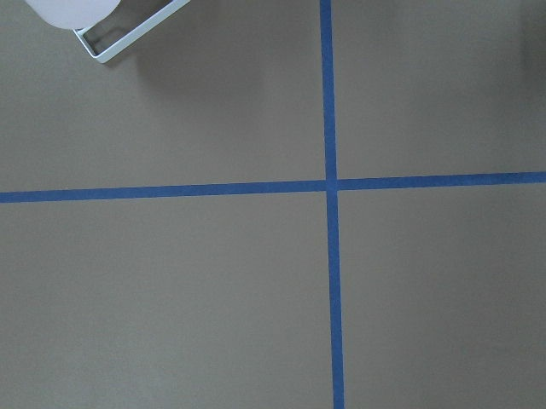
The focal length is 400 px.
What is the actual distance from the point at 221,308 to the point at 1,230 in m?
0.22

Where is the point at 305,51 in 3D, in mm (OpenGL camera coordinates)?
(29, 139, -354)

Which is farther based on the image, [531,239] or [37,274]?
[37,274]

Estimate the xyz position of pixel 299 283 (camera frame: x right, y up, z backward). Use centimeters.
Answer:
(2.4, -7.0, -36.2)

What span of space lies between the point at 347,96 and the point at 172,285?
0.23m

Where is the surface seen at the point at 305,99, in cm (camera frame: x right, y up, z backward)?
(2.9, 9.7, -35.6)

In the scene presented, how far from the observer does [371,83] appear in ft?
1.16

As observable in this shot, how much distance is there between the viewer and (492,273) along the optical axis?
35.2 centimetres

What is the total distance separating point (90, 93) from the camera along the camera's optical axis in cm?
36.6

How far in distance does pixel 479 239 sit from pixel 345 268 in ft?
0.40

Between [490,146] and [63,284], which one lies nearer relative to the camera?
[490,146]

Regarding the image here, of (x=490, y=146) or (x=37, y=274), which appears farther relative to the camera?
(x=37, y=274)

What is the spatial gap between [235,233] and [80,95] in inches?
7.58

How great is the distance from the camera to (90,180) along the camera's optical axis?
14.51 inches

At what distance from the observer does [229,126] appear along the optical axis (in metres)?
0.36

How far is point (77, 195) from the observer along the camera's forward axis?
0.37m

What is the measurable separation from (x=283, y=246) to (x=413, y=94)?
0.18m

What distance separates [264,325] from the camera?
365 mm

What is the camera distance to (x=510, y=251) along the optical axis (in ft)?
1.15

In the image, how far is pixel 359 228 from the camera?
35.7 centimetres

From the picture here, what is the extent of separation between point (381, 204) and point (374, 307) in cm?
9.4
